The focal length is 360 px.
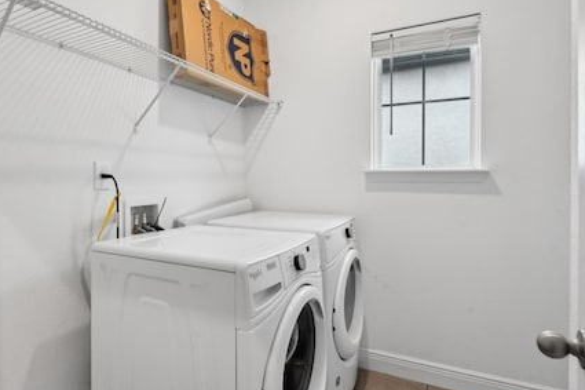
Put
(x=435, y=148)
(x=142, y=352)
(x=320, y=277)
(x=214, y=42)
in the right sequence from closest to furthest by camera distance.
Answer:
(x=142, y=352) → (x=320, y=277) → (x=214, y=42) → (x=435, y=148)

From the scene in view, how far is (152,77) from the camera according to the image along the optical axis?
5.65 ft

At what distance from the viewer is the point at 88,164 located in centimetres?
139

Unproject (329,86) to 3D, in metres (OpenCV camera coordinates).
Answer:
(0.22, -0.71, 2.41)

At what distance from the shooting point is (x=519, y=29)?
6.79 ft

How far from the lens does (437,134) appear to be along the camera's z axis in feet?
7.62

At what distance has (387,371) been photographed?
2328 millimetres

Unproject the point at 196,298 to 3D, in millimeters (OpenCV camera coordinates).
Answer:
(-296, 310, 1056)

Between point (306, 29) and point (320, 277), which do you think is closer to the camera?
point (320, 277)

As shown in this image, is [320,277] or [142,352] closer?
[142,352]

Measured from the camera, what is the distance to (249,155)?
8.61ft

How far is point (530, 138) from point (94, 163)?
213cm

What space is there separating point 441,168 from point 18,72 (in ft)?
6.77

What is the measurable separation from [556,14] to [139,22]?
2.05m

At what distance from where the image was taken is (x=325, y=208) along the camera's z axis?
96.1 inches

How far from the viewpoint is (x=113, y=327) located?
1.18m

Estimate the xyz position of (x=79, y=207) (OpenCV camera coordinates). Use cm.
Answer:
(-87, 5, 135)

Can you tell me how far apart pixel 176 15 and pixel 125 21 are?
283mm

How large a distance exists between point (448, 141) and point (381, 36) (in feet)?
2.42

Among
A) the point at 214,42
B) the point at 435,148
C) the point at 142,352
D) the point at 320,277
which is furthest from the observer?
the point at 435,148

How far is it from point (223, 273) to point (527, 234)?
5.71ft

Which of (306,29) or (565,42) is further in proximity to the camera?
(306,29)

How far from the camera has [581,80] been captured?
70 cm
